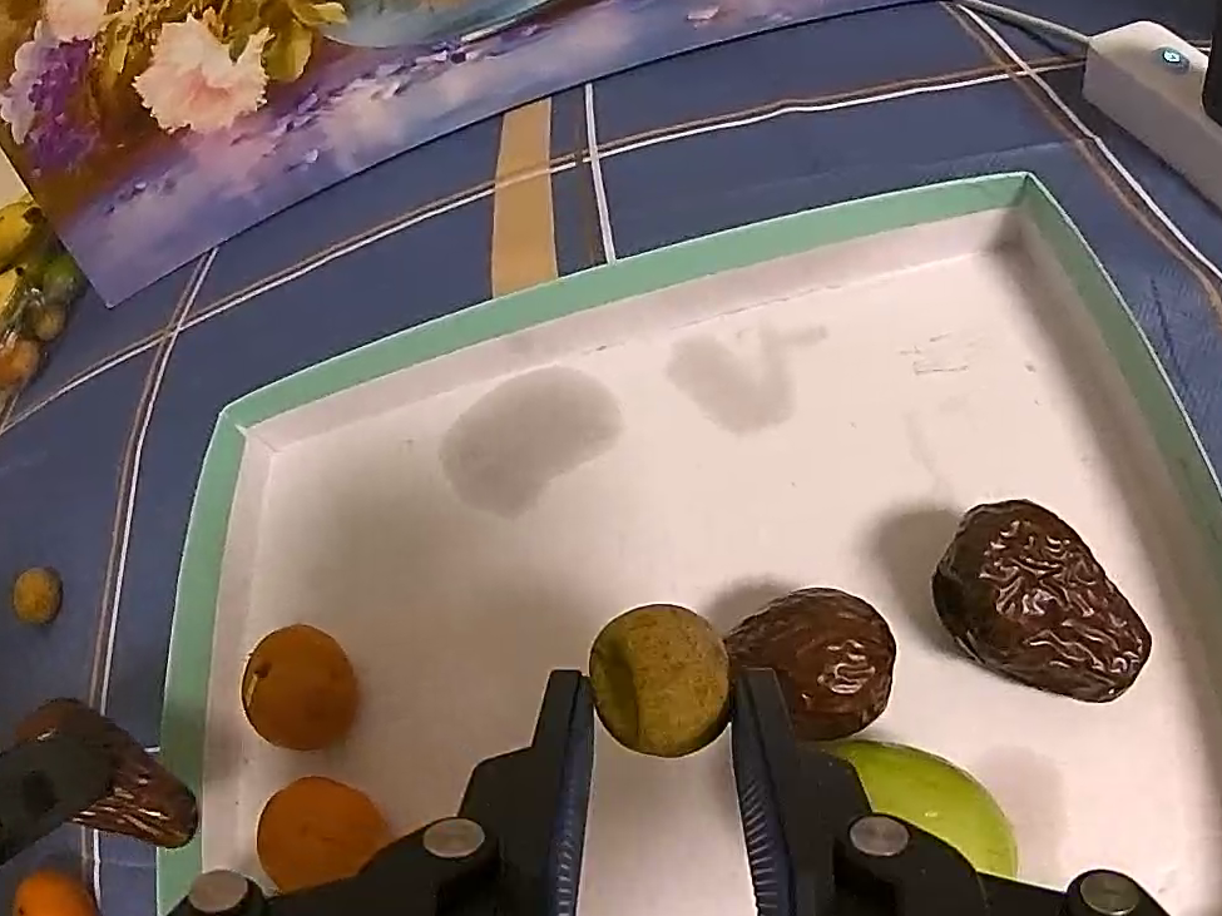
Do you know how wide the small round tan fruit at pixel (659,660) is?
2.2 centimeters wide.
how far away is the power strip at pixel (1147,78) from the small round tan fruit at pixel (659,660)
Close to 28.9 centimeters.
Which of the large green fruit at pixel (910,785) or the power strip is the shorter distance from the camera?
The large green fruit.
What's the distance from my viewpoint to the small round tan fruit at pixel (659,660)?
Its depth is about 11.6 centimeters.
